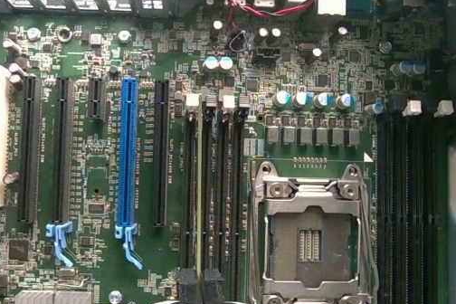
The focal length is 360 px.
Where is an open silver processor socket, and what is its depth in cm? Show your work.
Position in the image: (310, 235)
Edges: (250, 242), (371, 247)
Size in the image = √((371 − 250)² + (247 − 242)²) = 121 px
Physical size ≈ 7.8 cm
Depth = focal length × physical size ÷ size in the image = 360 × 7.8 ÷ 121 = 23.2 cm
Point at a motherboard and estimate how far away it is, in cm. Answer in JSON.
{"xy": [92, 185], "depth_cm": 22.7}
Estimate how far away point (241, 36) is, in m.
0.216
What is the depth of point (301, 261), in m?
0.224
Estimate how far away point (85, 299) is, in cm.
21.9
